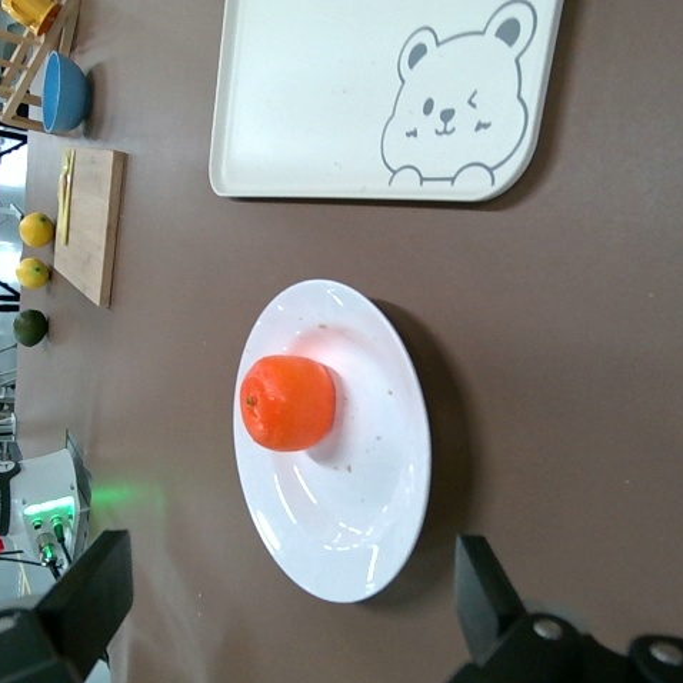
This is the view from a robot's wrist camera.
**What width must the gripper clear to close on the orange seen at <289, 403>, in cm?**
I'd say 7.1 centimeters.

**The orange seen at <289, 403> from the white plate seen at <362, 502>, distance, in cm?**
Best guess: 8.9 centimeters.

**Give me the range from the camera to the orange seen at <289, 403>. Give it in cm.**
It's 39.5 centimeters away.

